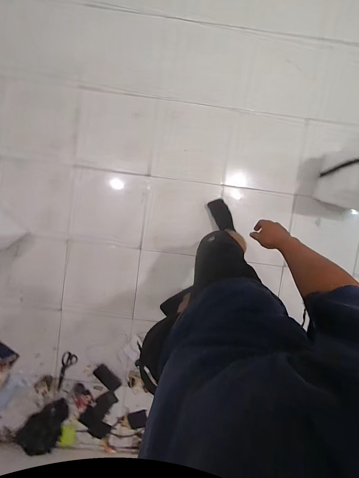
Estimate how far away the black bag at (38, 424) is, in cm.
128.3
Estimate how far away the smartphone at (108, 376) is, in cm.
129.5
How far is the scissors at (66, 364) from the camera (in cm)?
130.2
